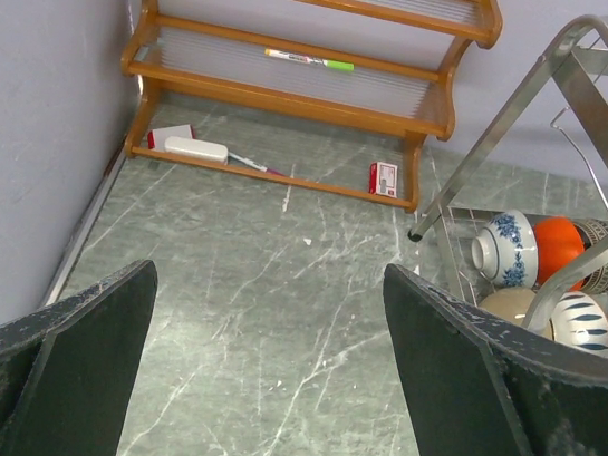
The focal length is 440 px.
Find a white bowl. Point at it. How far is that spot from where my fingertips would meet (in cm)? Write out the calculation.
Where the fingertips would meet: at (275, 272), depth ≈ 14.9 cm
White bowl: at (504, 252), depth ≈ 58.5 cm
Forward = object depth − fingertip depth = 58.5 − 14.9 = 43.6 cm
Right of the fingertips ≈ 31.3 cm
Down from the fingertips ≈ 2.9 cm
Straight-line distance = √(forward² + right² + down²) = √(43.6² + 31.3² + 2.9²) = 53.7 cm
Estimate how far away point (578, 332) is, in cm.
52.0
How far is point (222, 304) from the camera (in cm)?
61.5
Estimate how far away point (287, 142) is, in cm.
80.2
